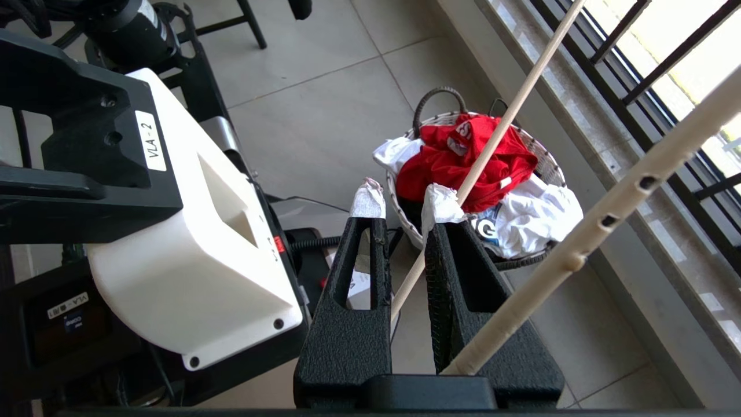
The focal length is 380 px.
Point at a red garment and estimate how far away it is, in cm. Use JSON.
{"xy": [438, 165], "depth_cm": 71.9}
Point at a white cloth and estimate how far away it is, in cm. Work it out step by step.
Location: (392, 154)
Endpoints: (387, 139), (408, 160)
Size in pixels = sqrt((408 - 387)^2 + (160 - 139)^2) = 30 px
Real size ≈ 6.5 cm
Distance from the camera = focal length * real size / size in pixels = 380 * 6.5 / 30 = 82.3 cm
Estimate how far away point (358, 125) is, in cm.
121.4
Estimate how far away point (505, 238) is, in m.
0.728
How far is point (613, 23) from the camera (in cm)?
84.7
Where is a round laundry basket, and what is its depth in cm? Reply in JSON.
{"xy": [549, 172], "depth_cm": 79.9}
